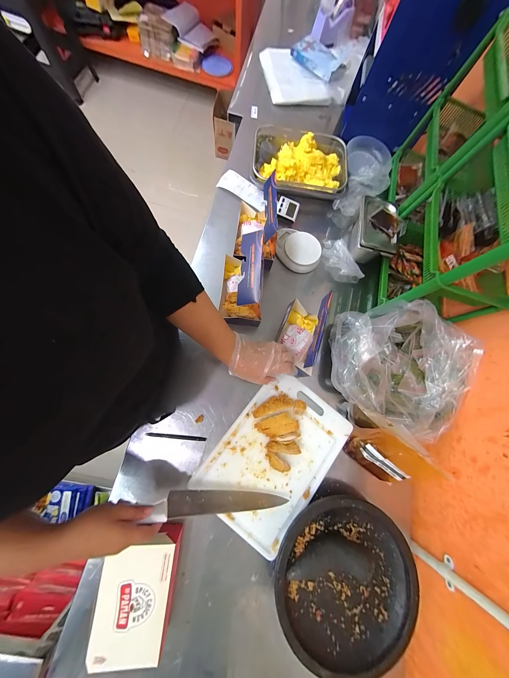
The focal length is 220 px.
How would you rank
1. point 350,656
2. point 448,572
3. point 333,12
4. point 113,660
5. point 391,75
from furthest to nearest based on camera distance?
point 333,12 → point 391,75 → point 448,572 → point 350,656 → point 113,660

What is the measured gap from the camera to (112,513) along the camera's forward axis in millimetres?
348

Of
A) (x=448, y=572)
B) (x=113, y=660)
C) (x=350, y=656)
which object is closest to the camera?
(x=113, y=660)

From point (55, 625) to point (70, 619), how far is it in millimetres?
164

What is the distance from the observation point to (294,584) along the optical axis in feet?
1.421

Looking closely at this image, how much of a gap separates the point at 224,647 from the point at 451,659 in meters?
0.456

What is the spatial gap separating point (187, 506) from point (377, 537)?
42.1 cm

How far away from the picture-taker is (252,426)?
514 millimetres

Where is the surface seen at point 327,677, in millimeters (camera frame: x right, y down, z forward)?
(132, 616, 395)

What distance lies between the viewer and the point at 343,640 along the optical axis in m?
0.424

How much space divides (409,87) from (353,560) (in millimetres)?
1196

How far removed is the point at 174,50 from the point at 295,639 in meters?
3.064

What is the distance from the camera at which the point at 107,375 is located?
38.8 centimetres

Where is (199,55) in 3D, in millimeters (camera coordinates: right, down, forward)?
(-414, -2135, 1636)

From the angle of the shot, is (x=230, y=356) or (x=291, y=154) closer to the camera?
(x=230, y=356)

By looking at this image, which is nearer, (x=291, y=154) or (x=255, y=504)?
(x=255, y=504)

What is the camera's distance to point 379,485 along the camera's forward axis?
2.602ft

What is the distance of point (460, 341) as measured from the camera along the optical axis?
46.8 cm

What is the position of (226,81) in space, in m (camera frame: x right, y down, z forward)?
(-0.221, -2.037, 1.714)

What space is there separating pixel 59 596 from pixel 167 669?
381 mm

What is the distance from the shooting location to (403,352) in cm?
56.7

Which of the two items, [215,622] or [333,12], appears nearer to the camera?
[215,622]

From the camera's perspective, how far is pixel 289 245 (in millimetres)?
636
